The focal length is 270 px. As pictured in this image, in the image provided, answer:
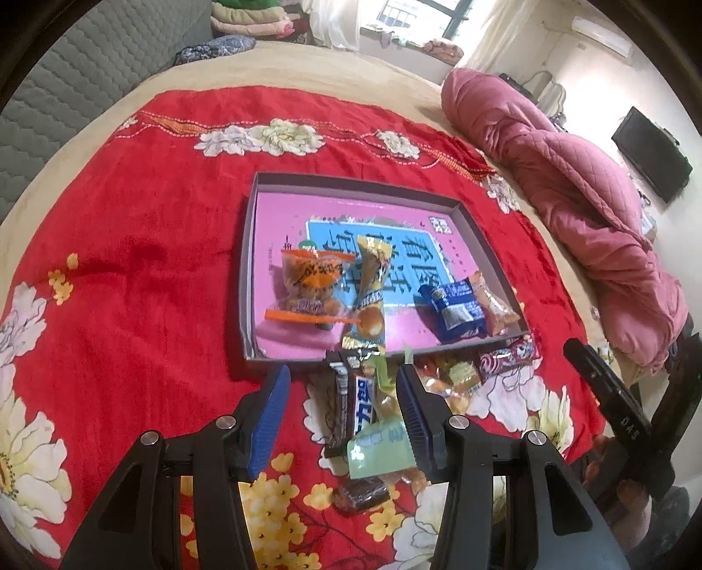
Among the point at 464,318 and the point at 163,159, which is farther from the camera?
the point at 163,159

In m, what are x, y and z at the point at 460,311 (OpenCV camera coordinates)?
(0.113, 0.011, 0.252)

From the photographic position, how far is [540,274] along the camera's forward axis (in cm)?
40.2

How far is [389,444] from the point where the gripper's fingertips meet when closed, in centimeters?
8.1

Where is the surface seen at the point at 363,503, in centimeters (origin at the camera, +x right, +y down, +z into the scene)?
(1.1, 13.6, 14.4)

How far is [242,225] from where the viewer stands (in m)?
0.265

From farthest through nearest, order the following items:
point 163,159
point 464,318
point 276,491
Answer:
point 163,159 > point 464,318 > point 276,491

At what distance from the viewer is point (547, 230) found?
563 millimetres

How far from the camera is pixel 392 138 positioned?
0.472 metres

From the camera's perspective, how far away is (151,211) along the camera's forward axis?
0.752 ft

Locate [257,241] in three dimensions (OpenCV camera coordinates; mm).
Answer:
(-90, -60, 260)

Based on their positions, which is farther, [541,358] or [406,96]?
[406,96]

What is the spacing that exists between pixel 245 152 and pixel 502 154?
2.436ft

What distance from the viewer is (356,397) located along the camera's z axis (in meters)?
0.178

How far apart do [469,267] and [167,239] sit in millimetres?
360

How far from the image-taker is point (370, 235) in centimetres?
30.9

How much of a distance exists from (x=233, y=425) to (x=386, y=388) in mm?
125

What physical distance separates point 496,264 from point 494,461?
1.028ft

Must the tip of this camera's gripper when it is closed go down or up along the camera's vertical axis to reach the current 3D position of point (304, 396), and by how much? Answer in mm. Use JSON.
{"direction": "down", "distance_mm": 38}

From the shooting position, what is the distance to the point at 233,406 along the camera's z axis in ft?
0.568

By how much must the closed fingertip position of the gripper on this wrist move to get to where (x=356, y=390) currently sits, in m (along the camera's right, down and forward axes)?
(0.008, 0.027, 0.048)

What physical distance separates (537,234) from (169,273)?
0.647m

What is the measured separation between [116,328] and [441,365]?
11.18 inches

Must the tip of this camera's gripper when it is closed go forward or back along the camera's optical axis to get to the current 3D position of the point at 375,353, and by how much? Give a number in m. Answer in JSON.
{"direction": "forward", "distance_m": 0.066}

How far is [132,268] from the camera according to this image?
20.2 centimetres

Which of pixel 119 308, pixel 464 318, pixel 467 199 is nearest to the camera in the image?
pixel 119 308
